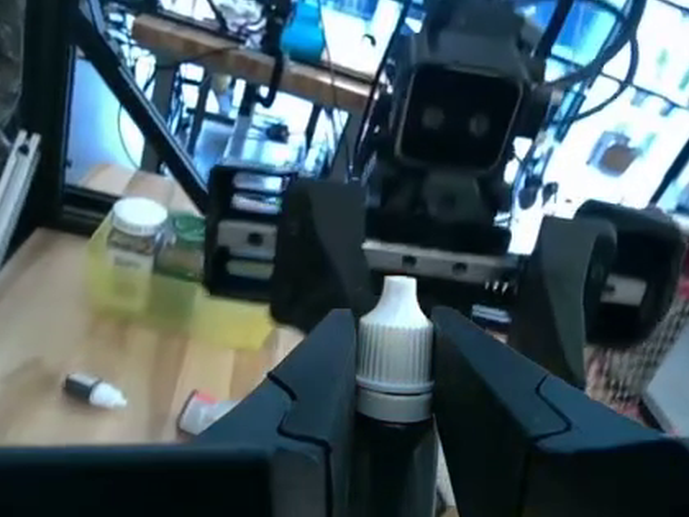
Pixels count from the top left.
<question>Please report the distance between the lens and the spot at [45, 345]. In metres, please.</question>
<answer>0.452</answer>
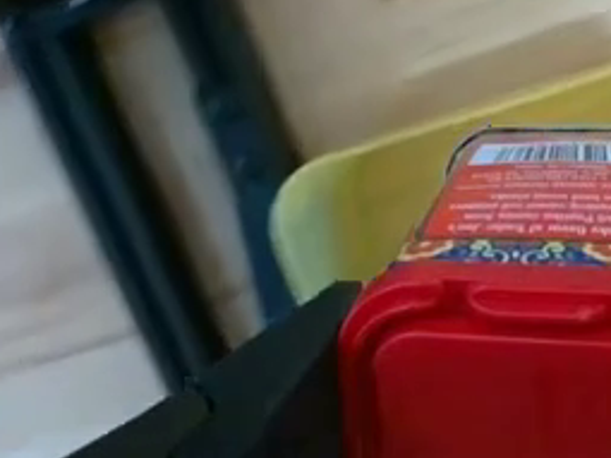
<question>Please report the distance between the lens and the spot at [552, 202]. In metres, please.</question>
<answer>0.099</answer>
